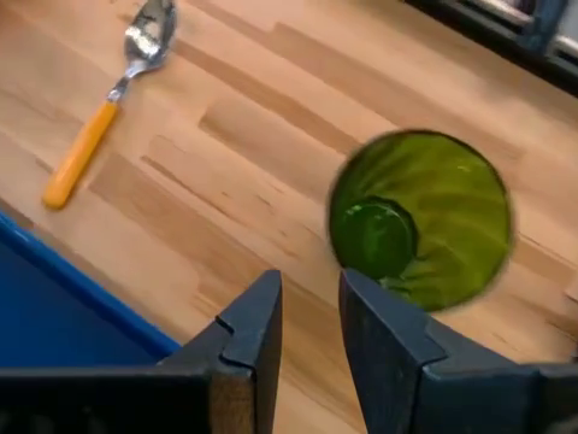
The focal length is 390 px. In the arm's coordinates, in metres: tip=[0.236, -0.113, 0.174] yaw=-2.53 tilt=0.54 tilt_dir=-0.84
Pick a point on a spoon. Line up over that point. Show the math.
Spoon: pixel (151, 29)
Spot straight below the gripper: (310, 286)
Offset right in the image: about -0.124 m
Offset up in the image: about 0.202 m
Image right, in the arm's axes = (cos(yaw), sin(yaw)) = (cos(-2.53), sin(-2.53)) = (-0.819, -0.574)
Image up, in the arm's axes = (-sin(yaw), cos(yaw)) = (0.574, -0.819)
Move = offset right * image right + offset up * image up = -0.124 * (-0.819, -0.574) + 0.202 * (0.574, -0.819) = (0.218, -0.094) m
Goal = tip + move = (0.236, -0.113) + (0.218, -0.094) = (0.454, -0.207) m
Distance to move = sqrt(0.218^2 + (-0.094)^2) = 0.237 m
Lined up already (within 0.02 m)? 0.237 >= 0.02, so no
